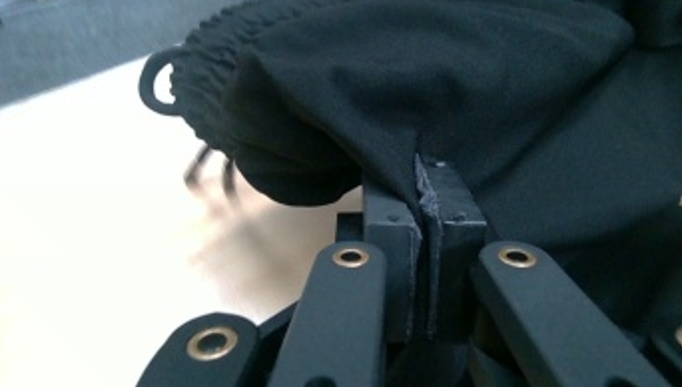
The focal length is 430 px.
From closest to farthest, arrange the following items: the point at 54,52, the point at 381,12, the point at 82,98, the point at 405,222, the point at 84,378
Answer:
1. the point at 405,222
2. the point at 381,12
3. the point at 84,378
4. the point at 82,98
5. the point at 54,52

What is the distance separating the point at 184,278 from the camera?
212 mm

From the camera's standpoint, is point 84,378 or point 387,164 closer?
point 387,164

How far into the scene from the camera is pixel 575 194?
0.412ft

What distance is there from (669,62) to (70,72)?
1239mm

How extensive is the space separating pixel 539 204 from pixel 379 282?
0.236 ft

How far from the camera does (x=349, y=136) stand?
3.77 inches

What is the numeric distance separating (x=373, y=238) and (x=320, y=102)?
1.32 inches

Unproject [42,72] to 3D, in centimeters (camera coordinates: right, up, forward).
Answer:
(-72.3, 29.4, 107.0)

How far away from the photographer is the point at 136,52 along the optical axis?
113.7cm

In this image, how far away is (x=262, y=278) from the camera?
0.216 metres

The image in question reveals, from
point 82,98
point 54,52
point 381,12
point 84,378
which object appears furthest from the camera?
point 54,52

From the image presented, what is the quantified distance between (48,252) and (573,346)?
0.757 ft

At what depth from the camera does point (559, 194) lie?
0.123 metres

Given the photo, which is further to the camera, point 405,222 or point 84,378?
point 84,378

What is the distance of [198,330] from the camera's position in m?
0.062

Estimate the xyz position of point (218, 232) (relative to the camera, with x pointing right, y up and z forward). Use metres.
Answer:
(-0.063, -0.020, 0.226)

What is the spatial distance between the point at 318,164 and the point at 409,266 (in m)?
0.044

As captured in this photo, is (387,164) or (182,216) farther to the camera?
(182,216)

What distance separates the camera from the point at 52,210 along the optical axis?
0.731 ft

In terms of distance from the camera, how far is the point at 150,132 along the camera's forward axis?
254mm

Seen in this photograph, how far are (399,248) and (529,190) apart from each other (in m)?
0.058

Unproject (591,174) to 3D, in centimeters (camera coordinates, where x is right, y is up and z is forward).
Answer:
(7.7, 0.6, 12.9)
